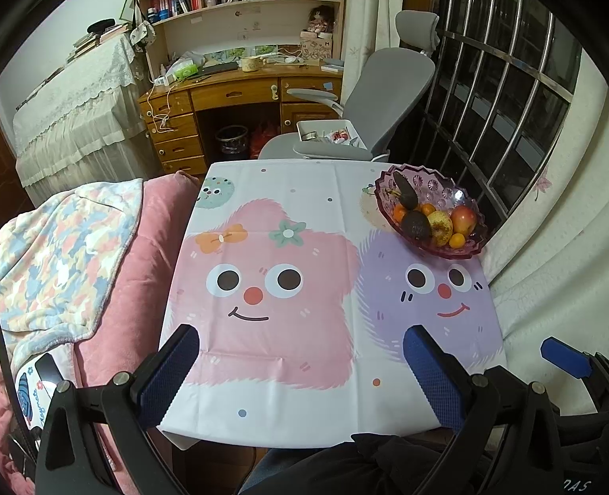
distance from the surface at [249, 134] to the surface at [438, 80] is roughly 130.4 cm
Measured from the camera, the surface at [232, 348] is 35.9 cm away.
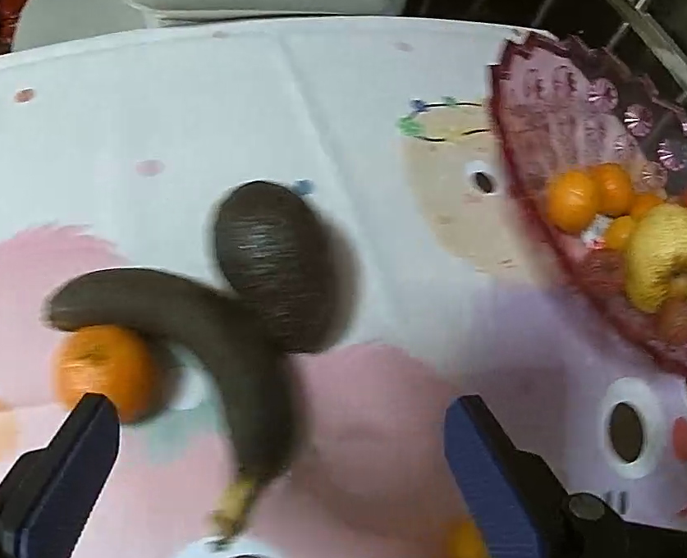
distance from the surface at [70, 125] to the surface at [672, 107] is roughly 47.1 cm
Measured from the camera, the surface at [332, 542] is 21.3 cm away.
